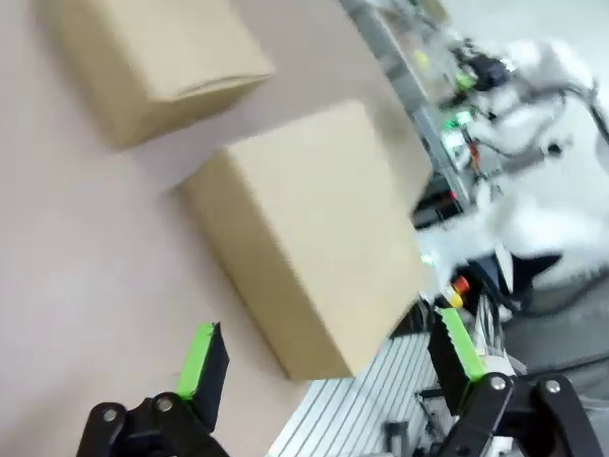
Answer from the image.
Seen from the camera, which is farther off, the spot at (140, 310) or the box near (309, 221)? Answer: box near (309, 221)
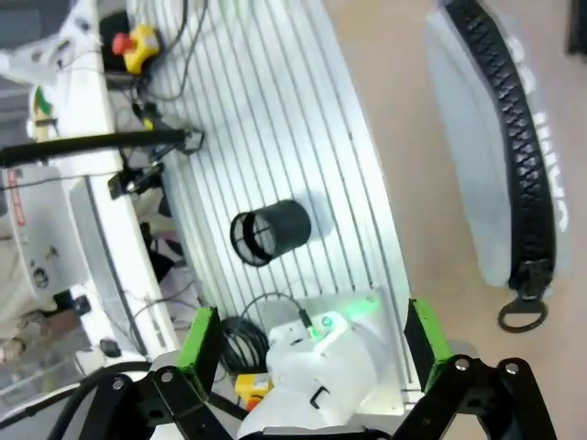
Seen from the camera, which is farther off, the spot at (122, 216) or the spot at (412, 280)? Answer: spot at (122, 216)
